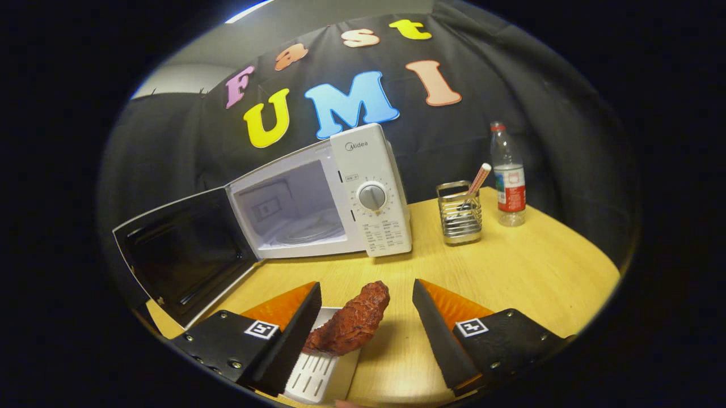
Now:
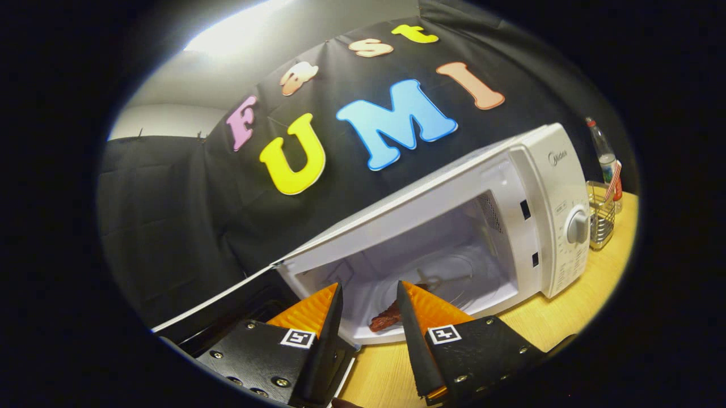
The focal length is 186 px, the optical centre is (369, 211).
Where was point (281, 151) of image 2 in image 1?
[260, 114]
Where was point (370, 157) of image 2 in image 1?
[319, 129]
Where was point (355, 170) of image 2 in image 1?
[307, 137]
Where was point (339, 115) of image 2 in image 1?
[307, 94]
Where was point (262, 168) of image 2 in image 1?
[243, 125]
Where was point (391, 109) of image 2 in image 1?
[348, 94]
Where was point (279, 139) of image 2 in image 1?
[261, 105]
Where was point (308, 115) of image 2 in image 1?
[286, 90]
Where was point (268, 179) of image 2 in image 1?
[246, 134]
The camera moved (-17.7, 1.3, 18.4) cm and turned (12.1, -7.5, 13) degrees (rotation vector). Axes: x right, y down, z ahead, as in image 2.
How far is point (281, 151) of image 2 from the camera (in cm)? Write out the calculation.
Same point in image 1: (260, 114)
Lens distortion: too large to triangulate
Depth: about 66.7 cm
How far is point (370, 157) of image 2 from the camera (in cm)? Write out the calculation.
Same point in image 1: (319, 129)
Lens distortion: too large to triangulate
Depth: about 57.4 cm
